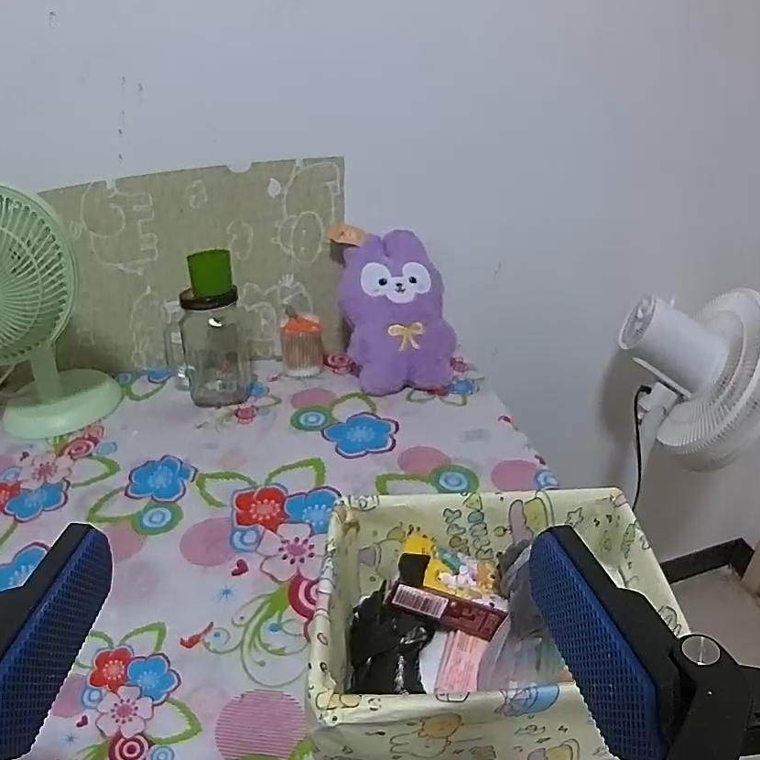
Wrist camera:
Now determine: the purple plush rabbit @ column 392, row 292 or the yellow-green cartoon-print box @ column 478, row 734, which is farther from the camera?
The purple plush rabbit.
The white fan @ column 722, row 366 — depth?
66.2 centimeters.
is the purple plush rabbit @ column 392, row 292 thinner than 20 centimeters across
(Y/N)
Y.
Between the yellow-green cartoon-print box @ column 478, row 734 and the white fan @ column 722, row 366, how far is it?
69.4 centimeters.
